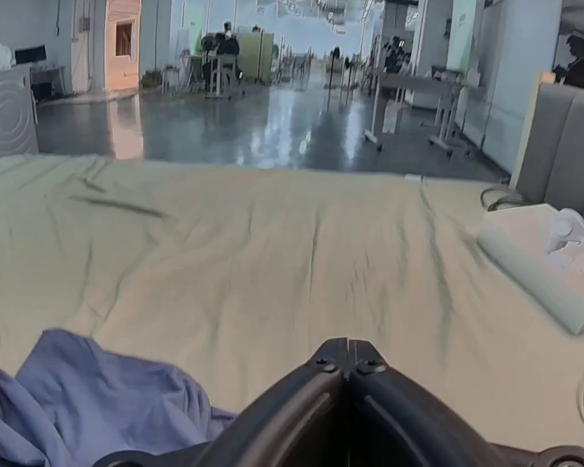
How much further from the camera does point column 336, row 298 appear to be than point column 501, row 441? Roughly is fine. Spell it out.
twenty-one centimetres
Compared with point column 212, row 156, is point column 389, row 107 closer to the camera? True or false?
false
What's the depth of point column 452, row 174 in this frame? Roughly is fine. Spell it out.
two hundred forty-two centimetres
